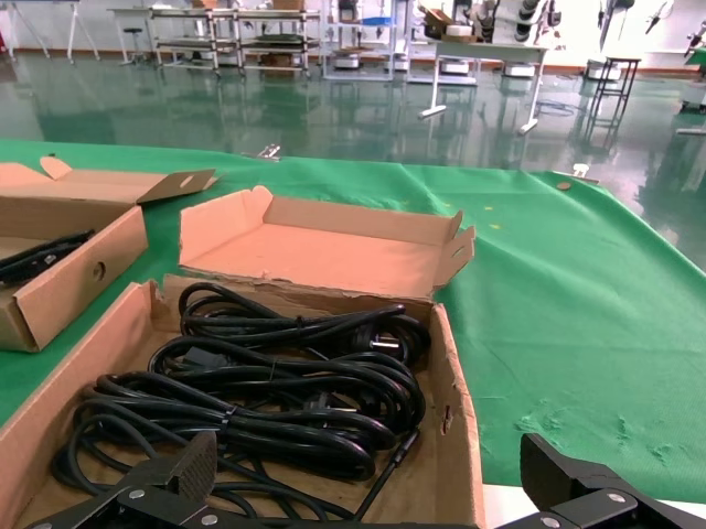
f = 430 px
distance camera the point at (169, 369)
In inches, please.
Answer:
12.7 in.
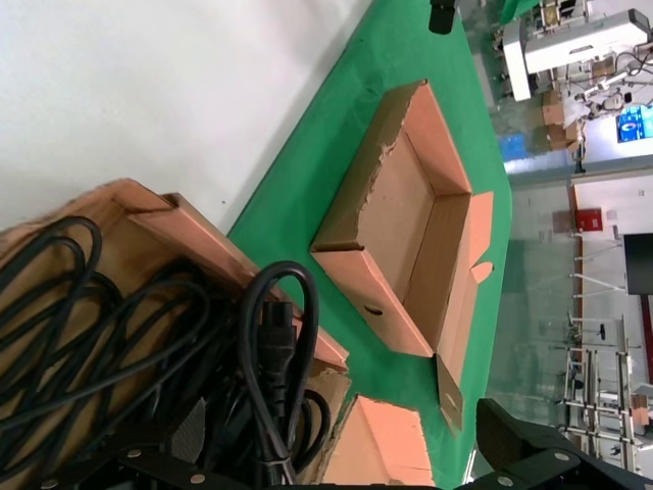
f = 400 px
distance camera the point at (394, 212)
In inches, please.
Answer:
19.1 in.
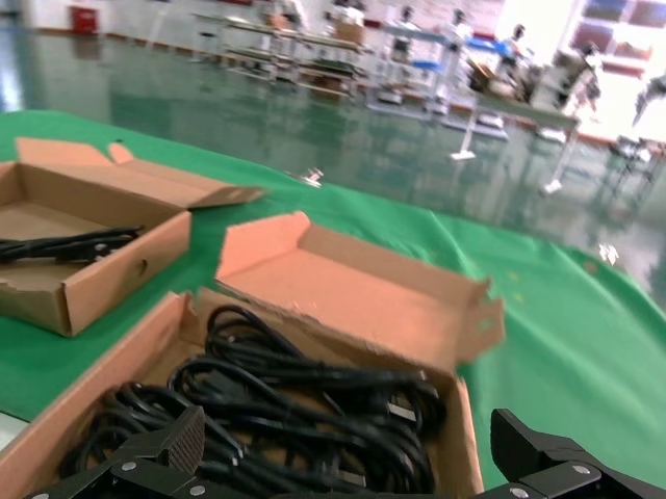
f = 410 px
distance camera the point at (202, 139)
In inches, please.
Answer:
120.0 in.
